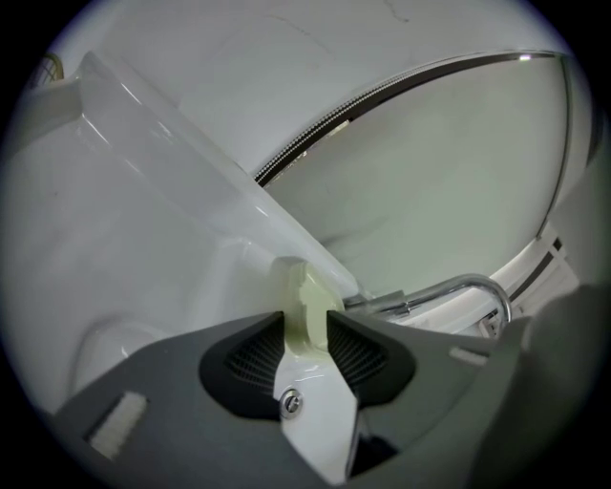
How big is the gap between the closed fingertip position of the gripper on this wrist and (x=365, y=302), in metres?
0.15

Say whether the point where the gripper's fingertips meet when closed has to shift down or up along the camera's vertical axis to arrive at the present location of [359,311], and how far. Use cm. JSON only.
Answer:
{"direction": "down", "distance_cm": 5.9}

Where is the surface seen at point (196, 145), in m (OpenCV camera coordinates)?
(-0.084, -0.073, 0.079)

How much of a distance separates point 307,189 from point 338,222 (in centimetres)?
10.5

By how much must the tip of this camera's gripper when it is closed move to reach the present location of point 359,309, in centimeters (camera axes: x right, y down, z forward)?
(7.5, 5.6, 10.6)

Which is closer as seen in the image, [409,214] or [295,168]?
[295,168]

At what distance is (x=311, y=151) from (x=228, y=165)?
0.18m

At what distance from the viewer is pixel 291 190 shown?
0.28 m

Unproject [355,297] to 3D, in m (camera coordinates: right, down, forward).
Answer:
(0.082, 0.095, 0.235)

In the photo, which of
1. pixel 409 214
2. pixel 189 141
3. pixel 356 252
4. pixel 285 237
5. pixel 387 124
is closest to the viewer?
pixel 189 141

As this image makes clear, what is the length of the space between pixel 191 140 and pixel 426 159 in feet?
1.24

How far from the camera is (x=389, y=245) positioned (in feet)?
1.26

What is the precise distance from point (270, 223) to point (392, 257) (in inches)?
16.59

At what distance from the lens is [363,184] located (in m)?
0.27

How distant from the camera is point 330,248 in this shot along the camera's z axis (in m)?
0.38

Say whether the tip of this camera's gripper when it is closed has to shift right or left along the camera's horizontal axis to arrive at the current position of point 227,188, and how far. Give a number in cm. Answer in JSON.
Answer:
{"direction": "left", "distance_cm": 7.1}

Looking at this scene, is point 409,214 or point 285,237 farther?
point 409,214

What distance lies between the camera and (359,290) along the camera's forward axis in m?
0.24

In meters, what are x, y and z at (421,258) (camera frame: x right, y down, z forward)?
(0.399, 0.054, 0.432)

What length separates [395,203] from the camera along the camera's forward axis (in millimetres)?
296

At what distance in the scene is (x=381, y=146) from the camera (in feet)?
0.72

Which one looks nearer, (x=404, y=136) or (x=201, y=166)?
(x=201, y=166)

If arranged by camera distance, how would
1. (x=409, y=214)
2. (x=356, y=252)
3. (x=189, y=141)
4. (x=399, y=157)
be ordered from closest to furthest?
(x=189, y=141) → (x=399, y=157) → (x=409, y=214) → (x=356, y=252)

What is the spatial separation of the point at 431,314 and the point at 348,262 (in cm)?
121.1

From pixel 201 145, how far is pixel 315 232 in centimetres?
28.3

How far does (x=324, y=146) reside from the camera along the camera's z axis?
22.3cm

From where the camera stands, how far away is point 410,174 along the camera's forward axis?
249 millimetres
